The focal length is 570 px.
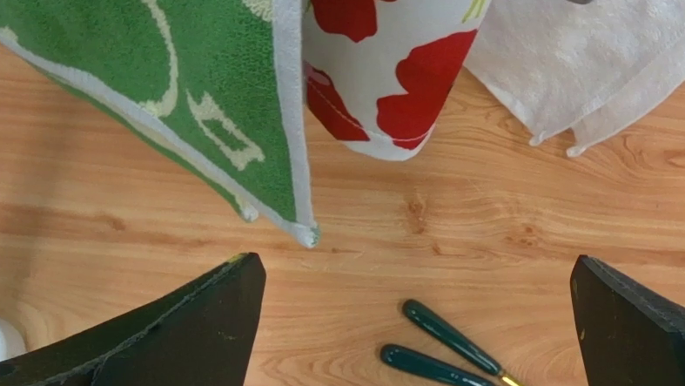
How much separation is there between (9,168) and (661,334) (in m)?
0.432

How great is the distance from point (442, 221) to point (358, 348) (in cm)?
11.5

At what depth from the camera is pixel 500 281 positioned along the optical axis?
16.43 inches

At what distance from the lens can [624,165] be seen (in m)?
0.462

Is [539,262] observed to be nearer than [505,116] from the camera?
Yes

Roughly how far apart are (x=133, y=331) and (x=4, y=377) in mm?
22

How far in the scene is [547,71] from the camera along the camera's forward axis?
1.101ft

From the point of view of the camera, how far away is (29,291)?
1.275ft

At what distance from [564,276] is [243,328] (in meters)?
0.348

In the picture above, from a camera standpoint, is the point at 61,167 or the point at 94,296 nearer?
the point at 94,296

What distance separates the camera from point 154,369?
0.307 feet

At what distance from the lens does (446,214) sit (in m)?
0.432

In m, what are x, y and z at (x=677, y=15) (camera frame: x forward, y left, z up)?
(0.249, -0.159, 0.085)

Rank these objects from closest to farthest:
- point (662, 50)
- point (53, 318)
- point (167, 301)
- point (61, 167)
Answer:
point (167, 301) → point (662, 50) → point (53, 318) → point (61, 167)

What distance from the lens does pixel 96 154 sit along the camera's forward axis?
0.425 m

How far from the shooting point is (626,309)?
4.08 inches

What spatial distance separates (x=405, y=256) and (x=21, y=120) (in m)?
0.288

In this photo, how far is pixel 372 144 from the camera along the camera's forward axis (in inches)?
9.42

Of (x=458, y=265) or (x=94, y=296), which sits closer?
(x=94, y=296)

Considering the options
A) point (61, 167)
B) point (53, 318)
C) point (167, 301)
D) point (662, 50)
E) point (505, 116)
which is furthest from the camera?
point (505, 116)

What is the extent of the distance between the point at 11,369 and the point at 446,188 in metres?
0.381

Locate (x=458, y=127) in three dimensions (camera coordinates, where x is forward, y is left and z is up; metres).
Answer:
(0.460, -0.097, 0.054)

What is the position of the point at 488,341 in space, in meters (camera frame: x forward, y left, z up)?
(0.401, -0.107, -0.109)
